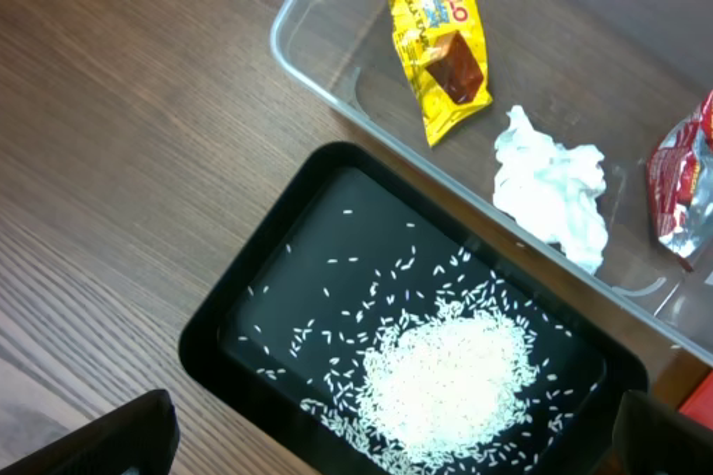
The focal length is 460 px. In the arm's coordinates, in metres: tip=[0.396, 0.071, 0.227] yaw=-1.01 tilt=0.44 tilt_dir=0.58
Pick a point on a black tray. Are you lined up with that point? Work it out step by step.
Black tray: at (348, 215)
Where the gripper would land: (401, 294)
Offset right in the picture ≈ -0.040 m
Offset up in the picture ≈ 0.057 m
Picture right, in the arm's axes = (cos(yaw), sin(yaw)) = (cos(-1.01), sin(-1.01)) = (0.532, -0.847)
Picture up, in the arm's axes = (-sin(yaw), cos(yaw)) = (0.847, 0.532)
Move = offset right · picture right + offset up · picture up = -0.040 · (0.532, -0.847) + 0.057 · (0.847, 0.532) = (0.027, 0.064) m
Target = tip + move = (0.396, 0.071) + (0.027, 0.064) = (0.423, 0.135) m
Length of the move = √(0.027² + 0.064²) = 0.069 m
Lined up (within 0.02 m)? 0.069 ≥ 0.02, so no
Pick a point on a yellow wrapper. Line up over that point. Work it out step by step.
Yellow wrapper: at (437, 28)
Where the gripper would land: (401, 294)
Offset right in the picture ≈ 0.019 m
Offset up in the picture ≈ 0.166 m
Picture right, in the arm's axes = (cos(yaw), sin(yaw)) = (cos(-1.01), sin(-1.01)) = (0.532, -0.847)
Picture up, in the arm's axes = (-sin(yaw), cos(yaw)) = (0.847, 0.532)
Move = offset right · picture right + offset up · picture up = 0.019 · (0.532, -0.847) + 0.166 · (0.847, 0.532) = (0.151, 0.072) m
Target = tip + move = (0.396, 0.071) + (0.151, 0.072) = (0.547, 0.143) m
Length of the move = √(0.151² + 0.072²) = 0.167 m
Lined up to begin with (within 0.02 m)? 0.167 ≥ 0.02, so no
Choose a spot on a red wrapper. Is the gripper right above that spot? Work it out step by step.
Red wrapper: at (696, 163)
Where the gripper would land: (401, 294)
Offset right in the picture ≈ 0.181 m
Offset up in the picture ≈ 0.088 m
Picture right, in the arm's axes = (cos(yaw), sin(yaw)) = (cos(-1.01), sin(-1.01)) = (0.532, -0.847)
Picture up, in the arm's axes = (-sin(yaw), cos(yaw)) = (0.847, 0.532)
Move = offset right · picture right + offset up · picture up = 0.181 · (0.532, -0.847) + 0.088 · (0.847, 0.532) = (0.171, -0.106) m
Target = tip + move = (0.396, 0.071) + (0.171, -0.106) = (0.567, -0.035) m
Length of the move = √(0.171² + (-0.106)²) = 0.201 m
Lined up (within 0.02 m)? 0.201 ≥ 0.02, so no
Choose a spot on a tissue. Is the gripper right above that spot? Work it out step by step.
Tissue: at (549, 177)
Where the gripper would land: (401, 294)
Offset right in the picture ≈ 0.096 m
Offset up in the picture ≈ 0.081 m
Picture right, in the arm's axes = (cos(yaw), sin(yaw)) = (cos(-1.01), sin(-1.01)) = (0.532, -0.847)
Picture up, in the arm's axes = (-sin(yaw), cos(yaw)) = (0.847, 0.532)
Move = offset right · picture right + offset up · picture up = 0.096 · (0.532, -0.847) + 0.081 · (0.847, 0.532) = (0.120, -0.038) m
Target = tip + move = (0.396, 0.071) + (0.120, -0.038) = (0.516, 0.033) m
Length of the move = √(0.120² + (-0.038)²) = 0.126 m
Lined up (within 0.02 m)? 0.126 ≥ 0.02, so no
